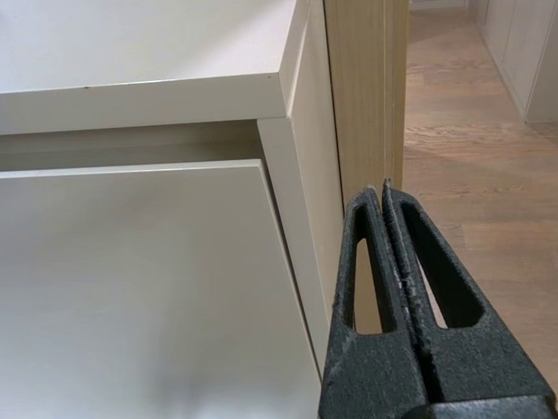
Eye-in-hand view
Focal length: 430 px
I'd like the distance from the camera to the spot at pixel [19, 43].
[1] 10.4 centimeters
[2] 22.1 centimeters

2

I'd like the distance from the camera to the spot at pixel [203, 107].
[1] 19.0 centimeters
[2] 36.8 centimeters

1

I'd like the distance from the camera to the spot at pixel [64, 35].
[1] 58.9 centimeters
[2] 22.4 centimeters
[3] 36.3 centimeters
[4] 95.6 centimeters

2

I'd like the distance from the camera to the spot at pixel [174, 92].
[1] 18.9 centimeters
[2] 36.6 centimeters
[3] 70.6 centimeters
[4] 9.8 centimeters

1

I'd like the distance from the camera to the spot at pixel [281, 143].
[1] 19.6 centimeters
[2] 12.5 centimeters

1

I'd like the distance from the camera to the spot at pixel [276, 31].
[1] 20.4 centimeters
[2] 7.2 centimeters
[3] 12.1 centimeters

1

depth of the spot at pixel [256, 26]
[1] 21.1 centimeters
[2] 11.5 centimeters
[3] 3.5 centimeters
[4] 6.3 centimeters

1

